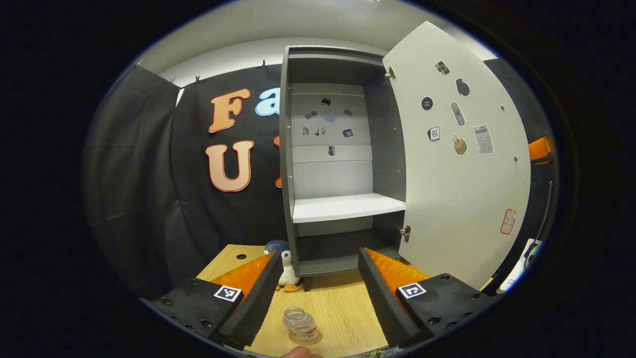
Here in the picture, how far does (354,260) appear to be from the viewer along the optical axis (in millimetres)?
444

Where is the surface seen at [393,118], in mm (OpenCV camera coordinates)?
(266, -246, 466)

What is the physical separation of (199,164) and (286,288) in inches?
35.33

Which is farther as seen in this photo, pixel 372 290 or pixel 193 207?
pixel 193 207

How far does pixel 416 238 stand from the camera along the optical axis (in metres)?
0.356

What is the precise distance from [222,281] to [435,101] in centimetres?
47.6

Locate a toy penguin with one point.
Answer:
[286, 271]

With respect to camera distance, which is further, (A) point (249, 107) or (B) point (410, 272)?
(A) point (249, 107)

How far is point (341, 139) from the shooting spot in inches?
26.67

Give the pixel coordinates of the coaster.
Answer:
(317,338)

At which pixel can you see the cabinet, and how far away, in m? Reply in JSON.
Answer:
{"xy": [337, 164], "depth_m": 0.675}

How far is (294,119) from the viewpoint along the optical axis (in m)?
0.652

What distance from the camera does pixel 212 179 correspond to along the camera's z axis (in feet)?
2.599

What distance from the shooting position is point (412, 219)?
0.384 metres

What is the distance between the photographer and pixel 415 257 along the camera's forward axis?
342mm

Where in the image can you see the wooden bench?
[343,303]

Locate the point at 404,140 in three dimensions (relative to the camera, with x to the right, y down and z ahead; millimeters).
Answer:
(263, -137, 410)

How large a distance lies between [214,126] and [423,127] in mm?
1033

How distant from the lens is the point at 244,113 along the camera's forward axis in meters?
0.794

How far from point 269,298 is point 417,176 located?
430mm

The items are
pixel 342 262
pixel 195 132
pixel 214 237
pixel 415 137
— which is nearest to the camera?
pixel 415 137
